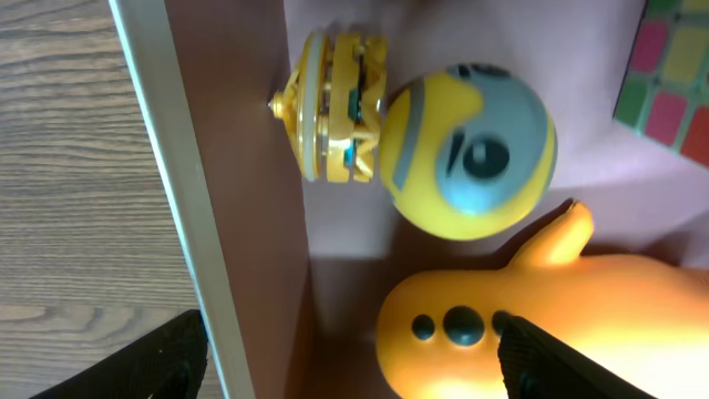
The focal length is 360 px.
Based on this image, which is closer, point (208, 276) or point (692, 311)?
point (208, 276)

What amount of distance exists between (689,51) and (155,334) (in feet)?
0.524

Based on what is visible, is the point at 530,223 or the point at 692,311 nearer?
the point at 692,311

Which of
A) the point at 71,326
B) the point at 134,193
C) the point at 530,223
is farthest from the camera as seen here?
the point at 71,326

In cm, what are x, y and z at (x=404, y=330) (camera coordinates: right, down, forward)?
(2.0, 5.3, 14.5)

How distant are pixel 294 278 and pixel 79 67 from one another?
0.138 m

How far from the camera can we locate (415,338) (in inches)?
5.59

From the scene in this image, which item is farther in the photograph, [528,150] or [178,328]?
[528,150]

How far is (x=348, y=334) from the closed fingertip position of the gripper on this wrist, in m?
0.123

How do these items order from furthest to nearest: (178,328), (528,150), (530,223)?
1. (530,223)
2. (528,150)
3. (178,328)

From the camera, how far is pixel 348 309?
0.202 meters

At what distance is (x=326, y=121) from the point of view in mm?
113

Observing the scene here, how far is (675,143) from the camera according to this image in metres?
0.108

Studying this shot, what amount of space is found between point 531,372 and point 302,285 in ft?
0.384

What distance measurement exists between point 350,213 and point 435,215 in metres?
0.067

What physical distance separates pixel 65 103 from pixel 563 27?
0.725ft

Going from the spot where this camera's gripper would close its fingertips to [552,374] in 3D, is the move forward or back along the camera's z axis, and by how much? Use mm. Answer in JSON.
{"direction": "back", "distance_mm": 25}

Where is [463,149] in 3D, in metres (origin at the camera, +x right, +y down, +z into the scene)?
(0.031, -0.015, 0.104)

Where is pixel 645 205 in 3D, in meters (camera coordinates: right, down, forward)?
(0.125, 0.002, 0.153)

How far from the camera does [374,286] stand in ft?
0.632

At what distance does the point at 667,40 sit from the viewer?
0.366ft

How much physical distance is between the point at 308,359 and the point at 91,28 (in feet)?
0.620

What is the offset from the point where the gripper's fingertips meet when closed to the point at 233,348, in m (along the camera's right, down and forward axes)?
(-0.034, 0.008, 0.006)

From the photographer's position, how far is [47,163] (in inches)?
7.48

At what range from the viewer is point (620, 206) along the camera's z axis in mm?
155

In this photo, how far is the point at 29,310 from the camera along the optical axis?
24.7 cm

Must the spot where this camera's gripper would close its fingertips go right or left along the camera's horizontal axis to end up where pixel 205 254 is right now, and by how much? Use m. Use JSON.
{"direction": "left", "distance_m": 0.035}
